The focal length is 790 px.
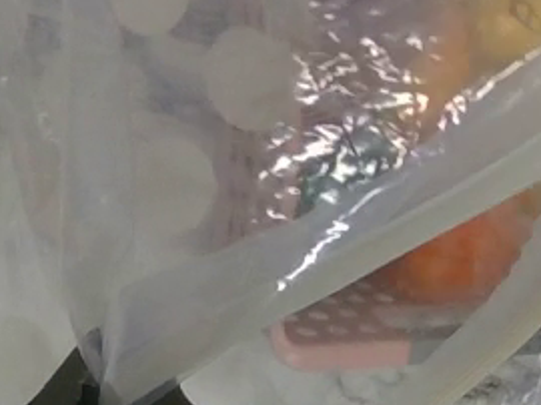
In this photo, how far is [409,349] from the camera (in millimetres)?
332

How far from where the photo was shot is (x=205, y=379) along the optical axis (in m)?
0.384

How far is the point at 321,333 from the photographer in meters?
0.318

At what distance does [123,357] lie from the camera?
0.391 feet

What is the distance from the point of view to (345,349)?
31.8 cm

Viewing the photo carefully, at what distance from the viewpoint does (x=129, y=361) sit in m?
0.118
